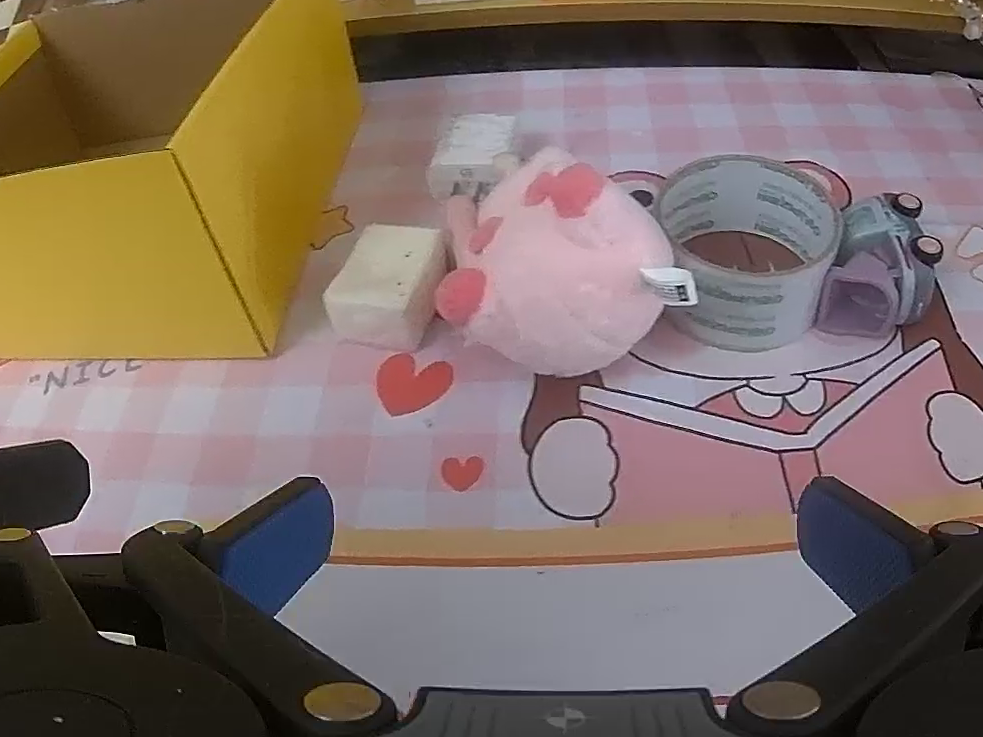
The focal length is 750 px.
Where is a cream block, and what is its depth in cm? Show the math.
Position in the image: (386, 287)
Endpoints: (369, 345), (399, 225)
Size in pixels = sqrt((399 - 369)^2 + (345 - 225)^2) = 124 px
Real size ≈ 5.7 cm
Distance from the camera = focal length * real size / size in pixels = 750 * 5.7 / 124 = 34.5 cm
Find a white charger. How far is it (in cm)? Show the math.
Position in the image: (471, 154)
Endpoints: (430, 159), (518, 151)
Size in pixels = sqrt((518 - 430)^2 + (159 - 151)^2) = 88 px
Real size ≈ 4.6 cm
Distance from the camera = focal length * real size / size in pixels = 750 * 4.6 / 88 = 39.2 cm
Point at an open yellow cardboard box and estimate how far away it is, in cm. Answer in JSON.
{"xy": [116, 232], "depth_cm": 27.0}
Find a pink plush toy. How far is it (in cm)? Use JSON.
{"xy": [556, 272], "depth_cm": 26.8}
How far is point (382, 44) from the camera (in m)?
0.55
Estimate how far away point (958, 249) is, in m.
0.35
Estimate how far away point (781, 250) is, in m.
0.36
